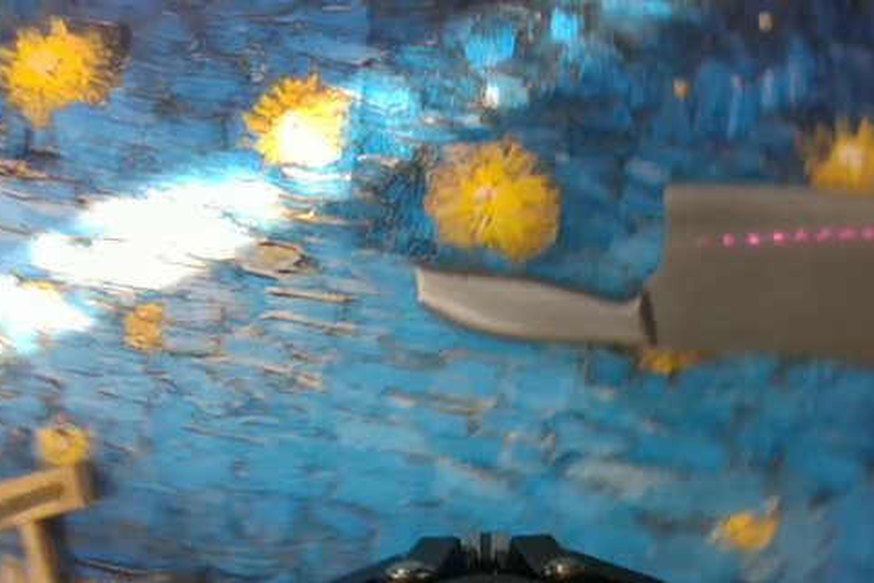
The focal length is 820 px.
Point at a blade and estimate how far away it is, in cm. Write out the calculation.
Location: (807, 274)
Endpoints: (815, 356), (837, 196)
Size in the image = √((837 - 815)² + (356 - 196)²) = 162 px
Actual size ≈ 8.1 cm
Depth = focal length × actual size / size in the image = 820 × 8.1 / 162 = 41.0 cm
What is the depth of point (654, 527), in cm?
41.8
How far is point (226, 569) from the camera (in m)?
0.421
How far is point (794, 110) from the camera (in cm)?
41.3
